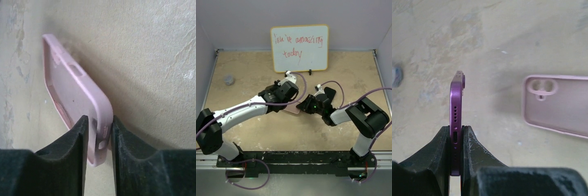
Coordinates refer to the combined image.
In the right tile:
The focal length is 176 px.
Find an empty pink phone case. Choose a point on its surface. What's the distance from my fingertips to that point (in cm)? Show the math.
Where the fingertips would meet: at (457, 129), depth ≈ 14.8 cm
Empty pink phone case: at (581, 108), depth ≈ 23.0 cm
Ahead = object depth - fingertip depth = 23.0 - 14.8 = 8.2 cm
Right of the fingertips ≈ 15.9 cm
Down from the fingertips ≈ -1.3 cm
Straight-line distance = √(ahead² + right² + down²) = √(8.2² + 15.9² + (-1.3)²) = 17.9 cm
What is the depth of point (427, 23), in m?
0.398
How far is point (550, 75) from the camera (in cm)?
25.1
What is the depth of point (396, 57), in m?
0.465
